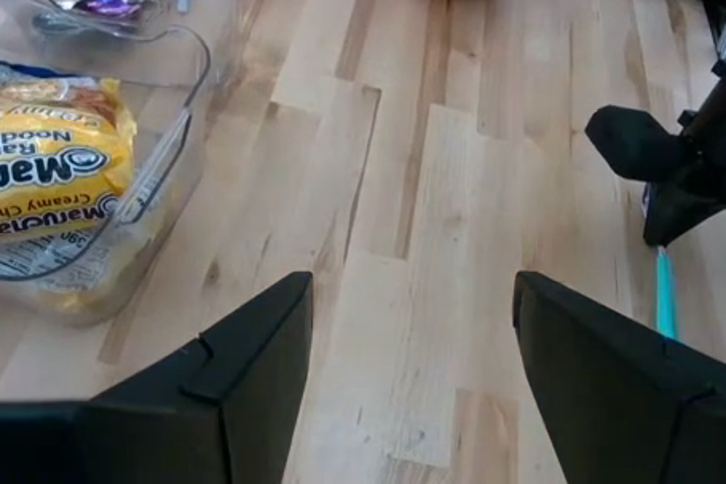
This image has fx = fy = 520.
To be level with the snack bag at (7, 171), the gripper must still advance 13.2 centimeters.
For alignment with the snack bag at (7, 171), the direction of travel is left.
